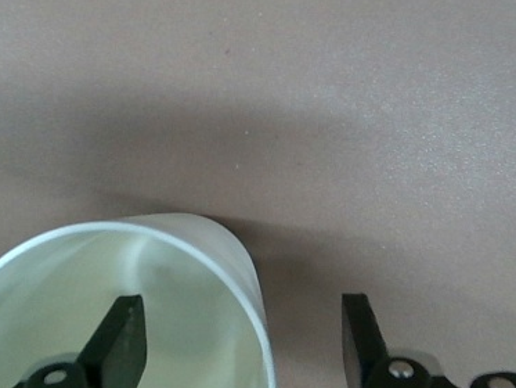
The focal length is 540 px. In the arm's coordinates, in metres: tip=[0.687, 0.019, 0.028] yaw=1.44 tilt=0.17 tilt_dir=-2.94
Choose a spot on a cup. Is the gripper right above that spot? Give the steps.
Cup: pixel (29, 313)
Going straight down, the gripper lands at: (251, 288)
Gap right in the picture: about -0.057 m
Gap up in the picture: about 0.007 m (as if seen from straight overhead; perspective puts the point's pixel below the landing spot)
Picture right, in the arm's axes = (cos(yaw), sin(yaw)) = (cos(1.44), sin(1.44)) = (0.130, 0.991)
Picture up, in the arm's axes = (-sin(yaw), cos(yaw)) = (-0.991, 0.130)
Move = gap right * picture right + gap up * picture up = -0.057 * (0.130, 0.991) + 0.007 * (-0.991, 0.130) = (-0.014, -0.056) m
New position = tip + move = (0.687, 0.019) + (-0.014, -0.056) = (0.673, -0.037) m
Distance to move = sqrt((-0.014)^2 + (-0.056)^2) = 0.058 m
Lined up (within 0.02 m)? 0.058 >= 0.02, so no
